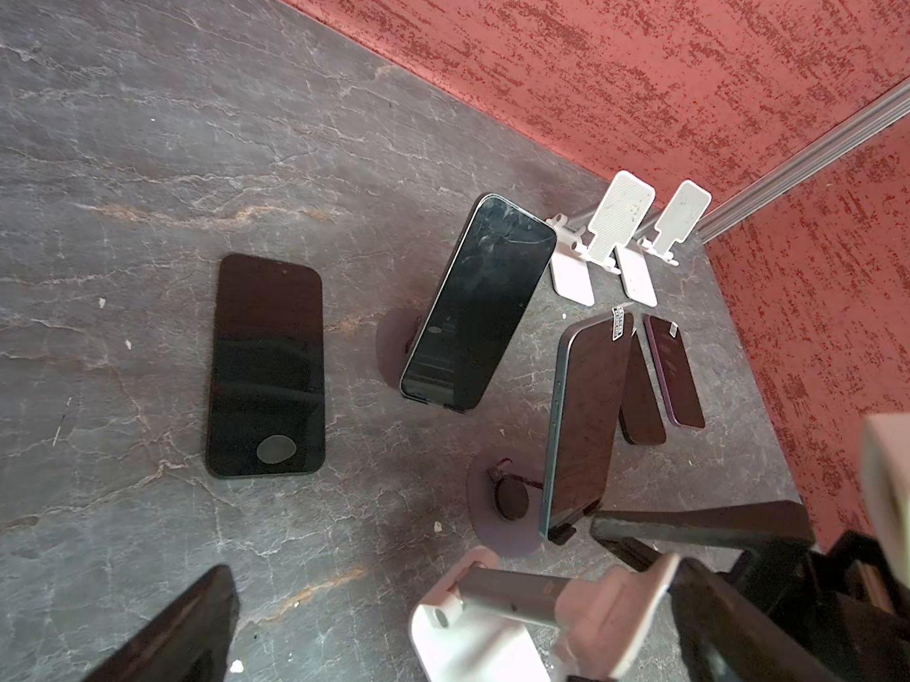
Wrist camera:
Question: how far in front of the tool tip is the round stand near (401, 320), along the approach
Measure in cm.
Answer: About 29.1 cm

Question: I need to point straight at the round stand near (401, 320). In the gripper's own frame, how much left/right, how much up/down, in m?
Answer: 0.043 m to the left / 0.075 m down

